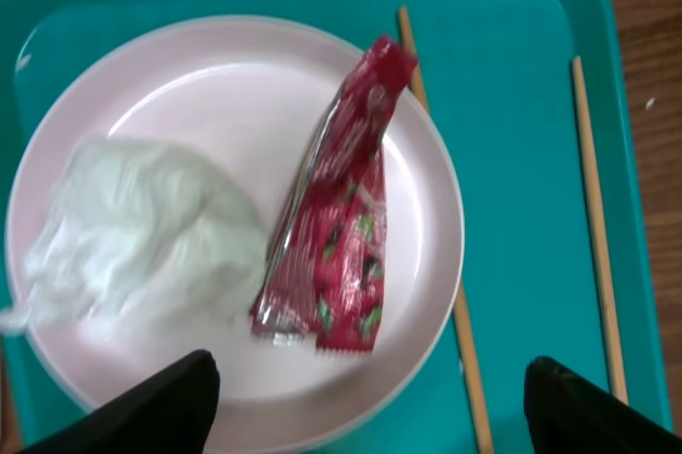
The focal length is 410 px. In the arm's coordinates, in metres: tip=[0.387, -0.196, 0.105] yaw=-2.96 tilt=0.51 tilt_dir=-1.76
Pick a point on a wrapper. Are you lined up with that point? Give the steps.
Wrapper: pixel (320, 298)
Going straight down, the gripper lands at: (330, 308)
Gap right in the image ≈ -0.005 m
Gap up in the image ≈ 0.005 m
Image right, in the arm's axes = (cos(yaw), sin(yaw)) = (cos(-2.96), sin(-2.96)) = (-0.984, -0.181)
Image up, in the arm's axes = (-sin(yaw), cos(yaw)) = (0.181, -0.984)
Move = gap right × image right + gap up × image up = -0.005 × (-0.984, -0.181) + 0.005 × (0.181, -0.984) = (0.006, -0.004) m
Goal = tip + move = (0.387, -0.196) + (0.006, -0.004) = (0.393, -0.200) m
Length of the move = √(0.006² + (-0.004)²) = 0.007 m
Lined up (within 0.02 m)? 0.007 < 0.02, so yes
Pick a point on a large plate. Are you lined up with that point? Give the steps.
Large plate: pixel (219, 86)
Going straight down, the gripper lands at: (330, 308)
Gap right in the image ≈ -0.051 m
Gap up in the image ≈ 0.099 m
Image right, in the arm's axes = (cos(yaw), sin(yaw)) = (cos(-2.96), sin(-2.96)) = (-0.984, -0.181)
Image up, in the arm's axes = (-sin(yaw), cos(yaw)) = (0.181, -0.984)
Move = gap right × image right + gap up × image up = -0.051 × (-0.984, -0.181) + 0.099 × (0.181, -0.984) = (0.068, -0.088) m
Goal = tip + move = (0.387, -0.196) + (0.068, -0.088) = (0.455, -0.284) m
Length of the move = √(0.068² + (-0.088)²) = 0.111 m
Lined up (within 0.02 m)? 0.111 ≥ 0.02, so no
